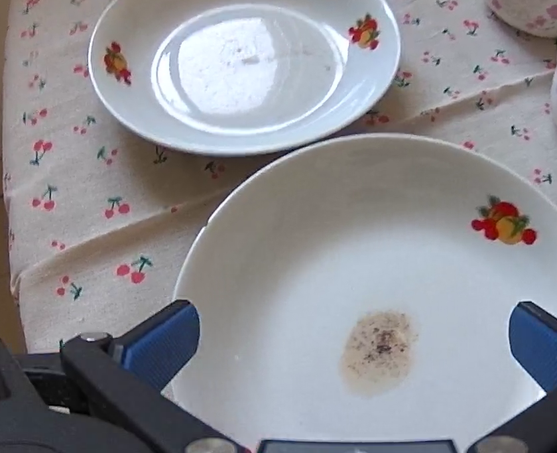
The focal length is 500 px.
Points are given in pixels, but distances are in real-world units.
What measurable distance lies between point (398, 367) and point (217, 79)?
7.56 inches

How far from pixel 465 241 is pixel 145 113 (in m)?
0.179

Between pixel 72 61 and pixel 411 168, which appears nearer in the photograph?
pixel 411 168

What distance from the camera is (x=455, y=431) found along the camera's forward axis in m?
0.188

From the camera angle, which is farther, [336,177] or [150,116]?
[150,116]

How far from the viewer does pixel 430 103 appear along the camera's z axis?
0.935 ft

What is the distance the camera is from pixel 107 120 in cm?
27.6

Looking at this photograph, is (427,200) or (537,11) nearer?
(427,200)

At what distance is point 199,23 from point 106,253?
6.65 inches

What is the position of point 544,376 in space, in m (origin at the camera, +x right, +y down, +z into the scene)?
(0.067, 0.041, 0.111)

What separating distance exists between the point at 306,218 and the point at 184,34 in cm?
16.6

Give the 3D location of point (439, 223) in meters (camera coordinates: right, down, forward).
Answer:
(0.077, -0.001, 0.230)

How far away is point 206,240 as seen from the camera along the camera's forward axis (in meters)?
0.200

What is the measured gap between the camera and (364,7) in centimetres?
28.9

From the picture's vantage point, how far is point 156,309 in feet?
0.733

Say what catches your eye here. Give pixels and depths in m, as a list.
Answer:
- brown stain [381,350]: 0.210 m

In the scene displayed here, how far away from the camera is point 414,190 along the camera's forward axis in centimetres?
22.7

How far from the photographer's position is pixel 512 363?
0.675 feet
